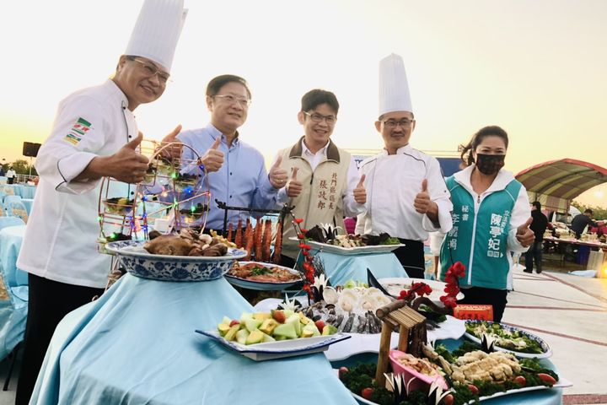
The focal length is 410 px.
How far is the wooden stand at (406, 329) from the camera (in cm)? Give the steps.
Edges: (385, 305), (384, 385)
Real size: about 27.2 cm
Size in pixels = sqrt((385 - 384)^2 + (385 - 305)^2) = 80 px
Distance = focal length * real size / size in pixels = 410 * 27.2 / 80 = 139.4 cm
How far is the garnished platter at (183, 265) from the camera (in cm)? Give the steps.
Edges: (104, 246), (244, 257)
Real size: about 38.8 cm
Size in pixels = sqrt((244 - 104)^2 + (257 - 246)^2) = 140 px
Distance = focal length * real size / size in pixels = 410 * 38.8 / 140 = 113.6 cm
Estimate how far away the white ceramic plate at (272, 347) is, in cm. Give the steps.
Edges: (196, 333), (350, 336)
Real size: about 38.3 cm
Size in pixels = sqrt((350 - 196)^2 + (336 - 333)^2) = 154 px
Distance = focal length * real size / size in pixels = 410 * 38.3 / 154 = 102.0 cm
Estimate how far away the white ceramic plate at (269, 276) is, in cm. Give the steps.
Edges: (227, 272), (301, 281)
Real size: about 35.8 cm
Size in pixels = sqrt((301 - 227)^2 + (281 - 272)^2) = 75 px
Distance = focal length * real size / size in pixels = 410 * 35.8 / 75 = 195.7 cm
